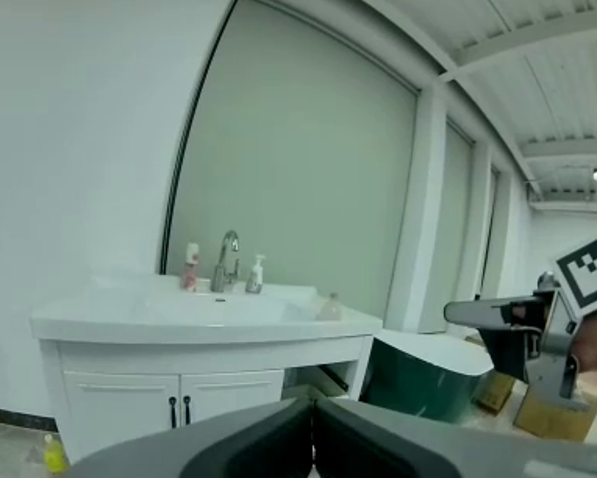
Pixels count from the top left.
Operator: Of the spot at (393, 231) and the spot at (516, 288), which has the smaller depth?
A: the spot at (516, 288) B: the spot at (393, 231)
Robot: B
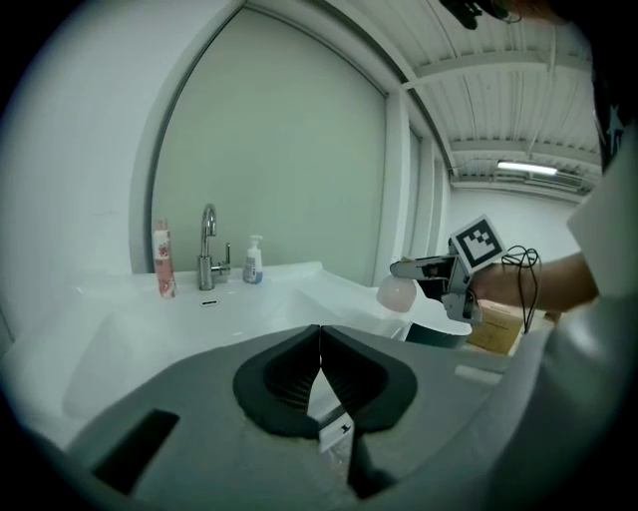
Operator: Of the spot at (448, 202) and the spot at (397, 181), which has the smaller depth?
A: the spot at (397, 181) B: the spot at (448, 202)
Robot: A
